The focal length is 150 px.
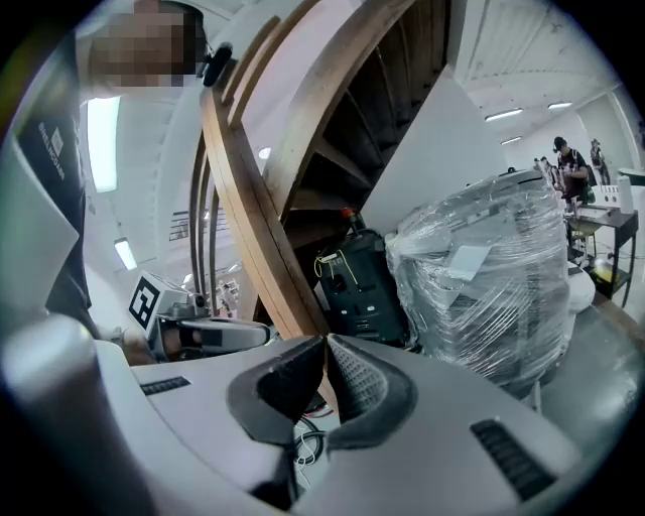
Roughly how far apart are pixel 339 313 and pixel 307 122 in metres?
1.288

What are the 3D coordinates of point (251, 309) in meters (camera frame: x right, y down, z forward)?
(-0.544, 0.371, 1.021)

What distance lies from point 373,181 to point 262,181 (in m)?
1.315

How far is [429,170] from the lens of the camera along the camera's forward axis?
4.241 feet

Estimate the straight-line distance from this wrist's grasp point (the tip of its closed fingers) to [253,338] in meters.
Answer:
0.104

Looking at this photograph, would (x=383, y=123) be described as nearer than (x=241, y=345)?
No

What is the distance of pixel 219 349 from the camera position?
14.5 cm

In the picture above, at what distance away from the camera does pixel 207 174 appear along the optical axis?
74.0 cm

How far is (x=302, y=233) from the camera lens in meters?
1.118

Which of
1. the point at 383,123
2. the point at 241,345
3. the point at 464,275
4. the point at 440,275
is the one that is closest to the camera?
the point at 241,345

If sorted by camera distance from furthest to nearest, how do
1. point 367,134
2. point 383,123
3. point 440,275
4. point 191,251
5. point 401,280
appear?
point 191,251
point 383,123
point 367,134
point 401,280
point 440,275

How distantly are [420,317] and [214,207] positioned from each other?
1.241 metres

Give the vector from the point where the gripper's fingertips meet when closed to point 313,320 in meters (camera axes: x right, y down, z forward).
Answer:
(-0.045, 0.216, 0.529)

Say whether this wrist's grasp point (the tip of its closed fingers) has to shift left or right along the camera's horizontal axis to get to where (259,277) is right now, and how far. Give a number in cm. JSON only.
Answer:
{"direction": "left", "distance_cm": 26.2}

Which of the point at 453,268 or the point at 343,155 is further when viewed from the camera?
the point at 343,155

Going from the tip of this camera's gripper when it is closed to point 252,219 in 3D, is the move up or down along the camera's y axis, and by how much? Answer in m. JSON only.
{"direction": "up", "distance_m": 0.206}

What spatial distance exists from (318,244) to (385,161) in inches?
45.63

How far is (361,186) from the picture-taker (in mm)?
1414

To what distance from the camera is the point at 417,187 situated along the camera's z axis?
1404mm

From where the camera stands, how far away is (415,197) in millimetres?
1441

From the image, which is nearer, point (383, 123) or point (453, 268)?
point (453, 268)

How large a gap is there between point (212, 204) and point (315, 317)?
2.800 ft

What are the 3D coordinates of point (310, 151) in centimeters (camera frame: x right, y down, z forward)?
(-5.9, -42.5, 52.7)

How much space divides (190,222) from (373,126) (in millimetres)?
1610

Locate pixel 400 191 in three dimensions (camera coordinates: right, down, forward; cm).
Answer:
(82.0, -74.0, 149.6)

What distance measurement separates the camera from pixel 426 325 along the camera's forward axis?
0.558 meters

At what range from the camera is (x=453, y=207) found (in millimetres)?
364
